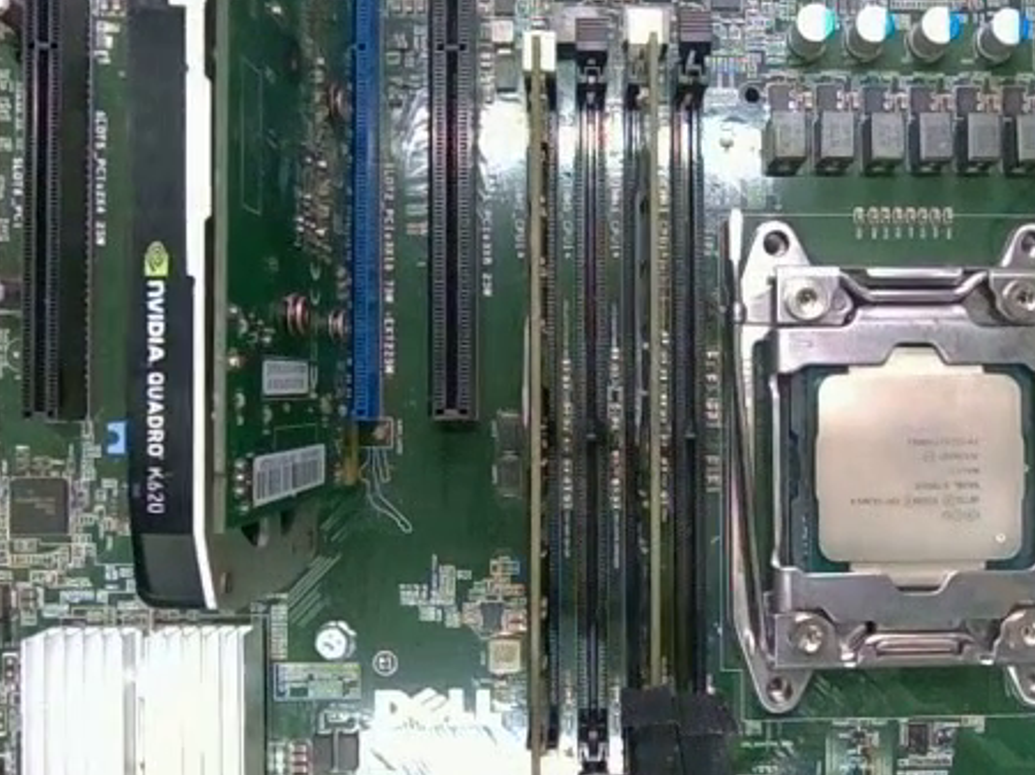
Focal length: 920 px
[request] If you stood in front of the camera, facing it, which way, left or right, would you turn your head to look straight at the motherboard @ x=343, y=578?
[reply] Right
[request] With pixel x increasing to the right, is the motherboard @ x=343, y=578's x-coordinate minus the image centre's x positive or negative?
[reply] Negative
